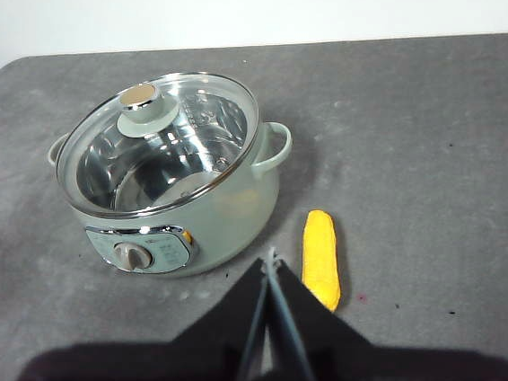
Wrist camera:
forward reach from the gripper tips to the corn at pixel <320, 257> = 27 cm
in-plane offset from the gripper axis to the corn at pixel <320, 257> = right 5 cm; down 15 cm
